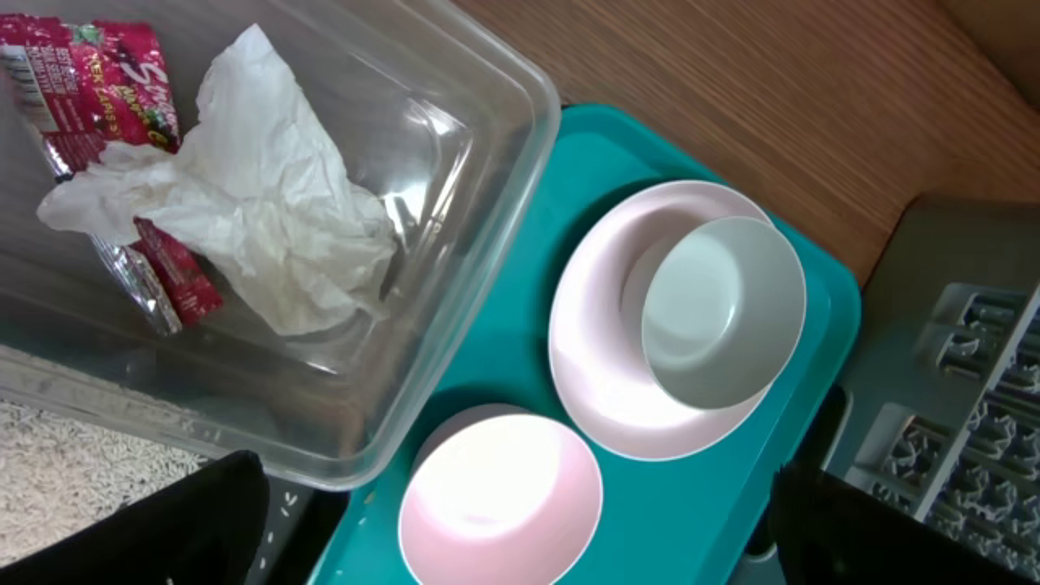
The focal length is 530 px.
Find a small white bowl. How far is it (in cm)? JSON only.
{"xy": [504, 494], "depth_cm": 33.9}
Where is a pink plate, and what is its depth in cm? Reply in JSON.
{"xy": [626, 413], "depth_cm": 36.0}
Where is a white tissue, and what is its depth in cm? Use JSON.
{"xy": [251, 195], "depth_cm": 24.0}
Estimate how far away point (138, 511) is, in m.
0.068
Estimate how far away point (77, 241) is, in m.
0.249
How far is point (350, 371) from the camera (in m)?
0.301
